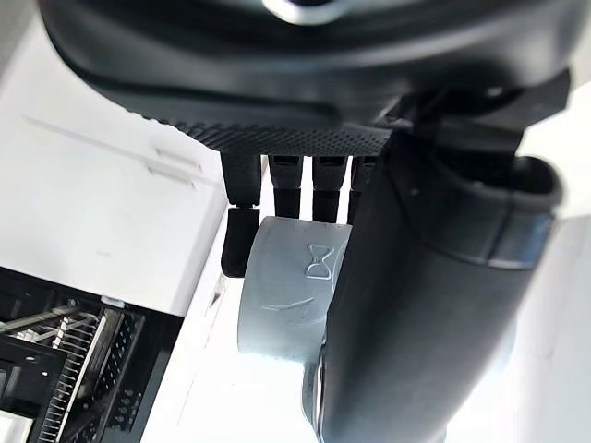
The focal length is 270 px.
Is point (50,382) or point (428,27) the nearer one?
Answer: Point (428,27), it seems.
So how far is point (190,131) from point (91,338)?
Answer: Close to 983 millimeters.
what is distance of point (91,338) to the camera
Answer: The camera is 789 millimeters from point (91,338).
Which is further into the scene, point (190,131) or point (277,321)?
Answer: Point (277,321) is deeper.
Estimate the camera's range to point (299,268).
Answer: I'd say 110 millimeters.
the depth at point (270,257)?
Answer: Around 112 millimeters.
